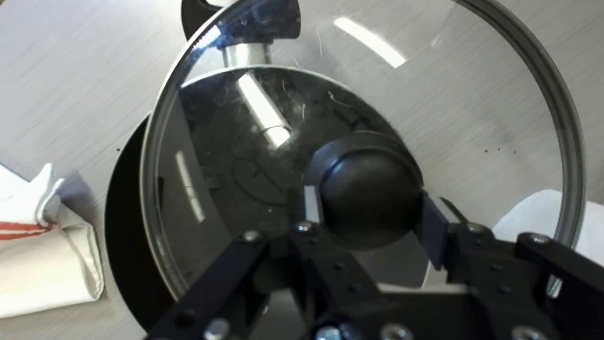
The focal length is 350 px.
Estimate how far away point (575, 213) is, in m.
0.187
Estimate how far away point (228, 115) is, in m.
0.196
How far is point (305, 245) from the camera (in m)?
0.115
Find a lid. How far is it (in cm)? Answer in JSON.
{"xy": [431, 73], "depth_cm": 33.0}
